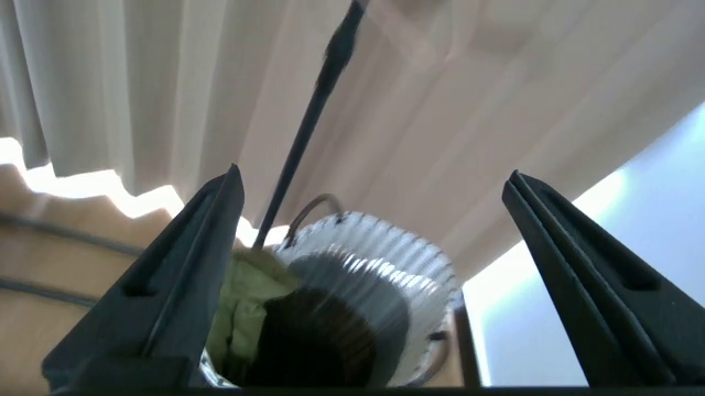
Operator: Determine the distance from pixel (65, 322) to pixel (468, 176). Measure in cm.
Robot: 108.2 cm.
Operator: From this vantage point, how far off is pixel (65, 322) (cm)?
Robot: 78.2 cm.
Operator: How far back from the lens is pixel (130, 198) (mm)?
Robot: 1006 mm.
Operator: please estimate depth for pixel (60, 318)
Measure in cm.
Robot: 78.5 cm.
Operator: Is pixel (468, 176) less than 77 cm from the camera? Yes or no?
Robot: No.
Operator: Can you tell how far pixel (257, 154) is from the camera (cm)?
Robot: 97.7 cm.
